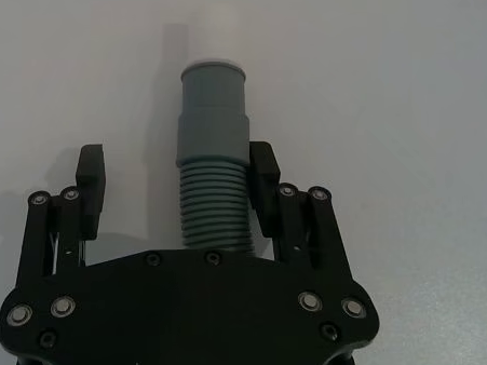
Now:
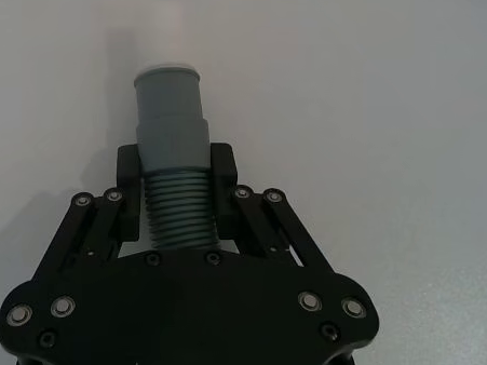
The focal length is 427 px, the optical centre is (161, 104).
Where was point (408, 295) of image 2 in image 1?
[406, 295]
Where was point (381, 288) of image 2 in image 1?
[380, 288]
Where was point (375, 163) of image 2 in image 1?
[373, 164]
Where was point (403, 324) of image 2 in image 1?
[401, 324]
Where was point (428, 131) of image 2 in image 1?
[426, 131]
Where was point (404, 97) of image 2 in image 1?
[402, 98]
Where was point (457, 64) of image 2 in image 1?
[455, 65]
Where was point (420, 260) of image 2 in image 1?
[418, 260]
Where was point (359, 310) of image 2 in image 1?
on the gripper
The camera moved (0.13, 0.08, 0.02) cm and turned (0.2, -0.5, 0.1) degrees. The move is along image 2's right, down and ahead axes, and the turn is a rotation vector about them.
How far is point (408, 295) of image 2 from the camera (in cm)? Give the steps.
Same point in image 1: (406, 295)
Lens distortion: small
With the camera's turn undone = (406, 295) rotated by (-0.2, 0.5, -0.1) degrees = (412, 297)
Disparity in x = 412 - 408 = 4 px, too small to triangulate
Estimated depth ≈ 15.0 cm
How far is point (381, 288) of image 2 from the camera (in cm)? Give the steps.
Same point in image 1: (380, 288)
Lens distortion: small
With the camera's turn undone = (380, 288) rotated by (-0.2, 0.5, -0.1) degrees = (385, 290)
Disparity in x = 385 - 381 = 4 px, too small to triangulate
Estimated depth ≈ 15.1 cm
